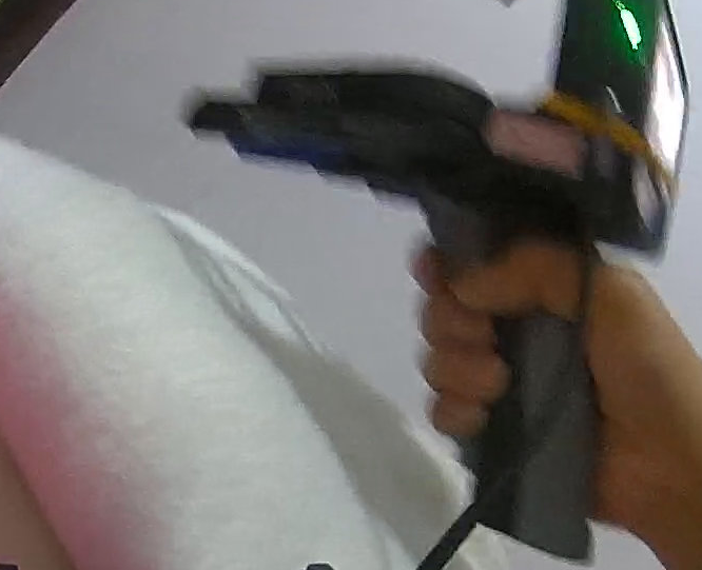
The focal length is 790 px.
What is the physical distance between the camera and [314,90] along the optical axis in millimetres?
233

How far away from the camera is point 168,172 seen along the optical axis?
142.0 centimetres

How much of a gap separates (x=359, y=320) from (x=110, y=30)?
879 millimetres

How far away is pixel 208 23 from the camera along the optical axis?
1512 mm

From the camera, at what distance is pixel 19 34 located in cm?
168.9

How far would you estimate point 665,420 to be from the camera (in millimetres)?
233

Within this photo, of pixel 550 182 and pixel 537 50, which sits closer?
pixel 550 182

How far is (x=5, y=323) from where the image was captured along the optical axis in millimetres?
177

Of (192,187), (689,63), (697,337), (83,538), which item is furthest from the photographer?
(192,187)

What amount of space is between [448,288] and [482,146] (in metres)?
0.050

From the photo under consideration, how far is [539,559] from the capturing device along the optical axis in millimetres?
1043

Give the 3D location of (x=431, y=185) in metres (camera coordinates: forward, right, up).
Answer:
(0.235, 0.025, 0.030)

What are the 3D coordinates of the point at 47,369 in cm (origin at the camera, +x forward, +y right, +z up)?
(17.0, -6.9, -1.9)

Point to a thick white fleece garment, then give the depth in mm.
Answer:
[115, 352], 175 mm

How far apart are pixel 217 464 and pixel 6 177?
0.102 metres

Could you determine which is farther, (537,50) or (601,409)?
(537,50)

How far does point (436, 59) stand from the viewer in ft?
4.406

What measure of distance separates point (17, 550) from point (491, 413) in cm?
15.0
